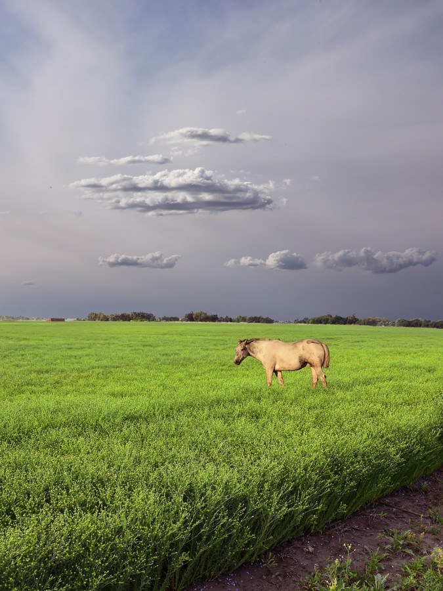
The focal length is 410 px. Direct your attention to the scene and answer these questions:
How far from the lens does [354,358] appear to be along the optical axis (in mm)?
20641

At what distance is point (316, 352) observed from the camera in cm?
937

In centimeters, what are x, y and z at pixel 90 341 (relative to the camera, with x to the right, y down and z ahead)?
(-1006, 354, 3178)

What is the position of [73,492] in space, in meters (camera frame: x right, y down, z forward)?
(-1.81, 2.41, 5.07)

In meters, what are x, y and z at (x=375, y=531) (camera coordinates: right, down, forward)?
(2.29, 3.51, 6.17)

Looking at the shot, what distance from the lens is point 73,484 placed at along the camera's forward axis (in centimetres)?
535

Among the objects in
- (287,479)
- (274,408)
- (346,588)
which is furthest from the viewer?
(274,408)

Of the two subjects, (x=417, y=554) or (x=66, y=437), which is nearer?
(x=417, y=554)

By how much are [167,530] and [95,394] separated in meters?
7.63

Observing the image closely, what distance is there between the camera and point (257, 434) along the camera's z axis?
7125mm

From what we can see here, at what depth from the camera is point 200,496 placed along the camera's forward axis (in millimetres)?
5062

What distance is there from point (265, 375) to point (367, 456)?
7.22m

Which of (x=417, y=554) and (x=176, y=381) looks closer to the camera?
(x=417, y=554)

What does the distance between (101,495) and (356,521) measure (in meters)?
4.01

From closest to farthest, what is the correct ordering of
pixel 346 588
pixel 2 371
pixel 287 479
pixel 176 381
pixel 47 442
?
pixel 346 588 → pixel 287 479 → pixel 47 442 → pixel 176 381 → pixel 2 371

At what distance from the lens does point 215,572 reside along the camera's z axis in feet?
15.9

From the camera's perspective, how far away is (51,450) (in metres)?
6.80

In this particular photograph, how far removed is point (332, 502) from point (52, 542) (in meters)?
3.98

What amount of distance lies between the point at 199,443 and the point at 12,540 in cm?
330

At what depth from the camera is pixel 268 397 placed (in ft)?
34.0

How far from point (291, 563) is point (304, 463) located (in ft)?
3.95

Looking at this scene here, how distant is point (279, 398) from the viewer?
33.6 ft

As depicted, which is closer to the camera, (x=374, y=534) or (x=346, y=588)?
(x=346, y=588)
